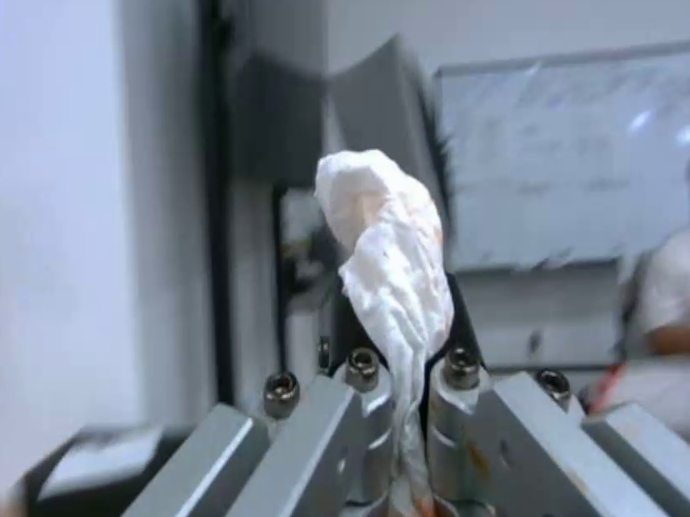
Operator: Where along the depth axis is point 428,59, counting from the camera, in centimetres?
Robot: approximately 267.4cm
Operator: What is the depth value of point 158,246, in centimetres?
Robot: approximately 71.9cm
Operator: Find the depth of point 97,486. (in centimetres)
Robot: approximately 53.1cm
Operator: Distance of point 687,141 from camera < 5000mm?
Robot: yes
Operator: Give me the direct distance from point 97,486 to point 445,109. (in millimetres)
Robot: approximately 2546mm
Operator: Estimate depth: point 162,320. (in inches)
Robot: approximately 28.9in
